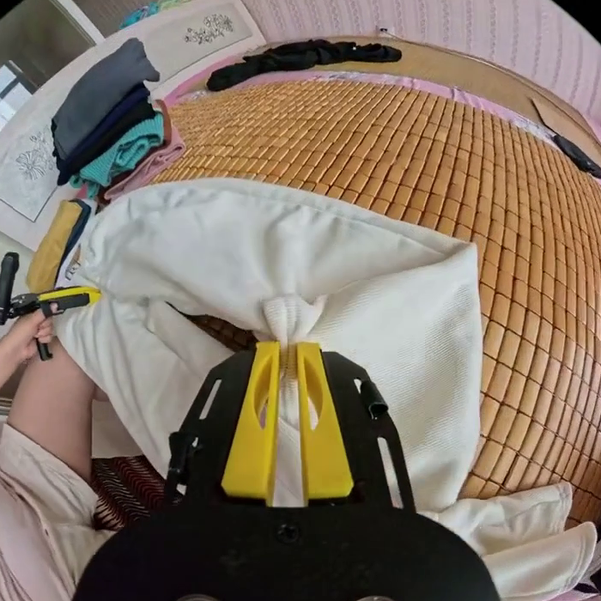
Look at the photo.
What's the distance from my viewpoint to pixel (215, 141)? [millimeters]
517 millimeters.
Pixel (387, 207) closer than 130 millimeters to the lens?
No.
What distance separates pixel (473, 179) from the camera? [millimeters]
323 millimeters.
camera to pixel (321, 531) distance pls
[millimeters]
36 millimeters.
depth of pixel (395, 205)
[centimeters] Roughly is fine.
33 centimeters.
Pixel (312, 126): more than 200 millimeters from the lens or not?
Yes.
